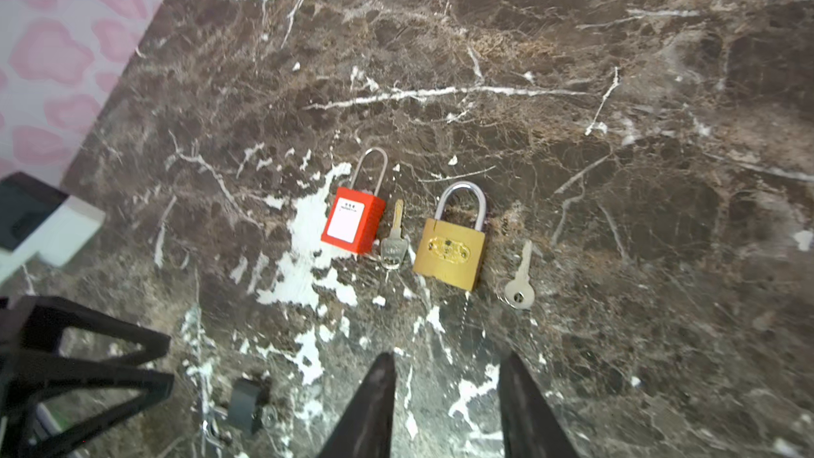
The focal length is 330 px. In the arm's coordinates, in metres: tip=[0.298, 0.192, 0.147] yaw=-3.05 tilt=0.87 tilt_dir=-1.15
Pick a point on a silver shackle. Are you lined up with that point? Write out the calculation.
Silver shackle: pixel (470, 186)
Going straight down, the gripper lands at: (515, 336)
Error right in the image ≈ -0.024 m
Error up in the image ≈ 0.098 m
Image right, in the arm's axes = (cos(yaw), sin(yaw)) = (cos(-3.05), sin(-3.05)) = (-0.996, -0.091)
Image up, in the arm's axes = (-sin(yaw), cos(yaw)) = (0.091, -0.996)
Move = error right · image right + error up · image up = -0.024 · (-0.996, -0.091) + 0.098 · (0.091, -0.996) = (0.033, -0.095) m
Target = tip + move = (0.298, 0.192) + (0.033, -0.095) = (0.331, 0.097) m
Distance to move = √(0.033² + (-0.095)²) = 0.101 m
Lined up (within 0.02 m)? 0.101 ≥ 0.02, so no
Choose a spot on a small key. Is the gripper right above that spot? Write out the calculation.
Small key: pixel (519, 293)
Going straight down, the gripper lands at: (515, 336)
Error right in the image ≈ 0.005 m
Error up in the image ≈ 0.026 m
Image right, in the arm's axes = (cos(yaw), sin(yaw)) = (cos(-3.05), sin(-3.05)) = (-0.996, -0.091)
Image up, in the arm's axes = (-sin(yaw), cos(yaw)) = (0.091, -0.996)
Move = error right · image right + error up · image up = 0.005 · (-0.996, -0.091) + 0.026 · (0.091, -0.996) = (-0.003, -0.026) m
Target = tip + move = (0.298, 0.192) + (-0.003, -0.026) = (0.295, 0.166) m
Distance to move = √((-0.003)² + (-0.026)²) = 0.026 m
Lined up (within 0.02 m)? 0.026 ≥ 0.02, so no
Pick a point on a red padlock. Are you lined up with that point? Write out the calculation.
Red padlock: pixel (351, 228)
Going straight down, the gripper lands at: (515, 336)
Error right in the image ≈ -0.121 m
Error up in the image ≈ 0.073 m
Image right, in the arm's axes = (cos(yaw), sin(yaw)) = (cos(-3.05), sin(-3.05)) = (-0.996, -0.091)
Image up, in the arm's axes = (-sin(yaw), cos(yaw)) = (0.091, -0.996)
Move = error right · image right + error up · image up = -0.121 · (-0.996, -0.091) + 0.073 · (0.091, -0.996) = (0.127, -0.062) m
Target = tip + move = (0.298, 0.192) + (0.127, -0.062) = (0.425, 0.130) m
Distance to move = √(0.127² + (-0.062)²) = 0.141 m
Lined up (within 0.02 m)? 0.141 ≥ 0.02, so no
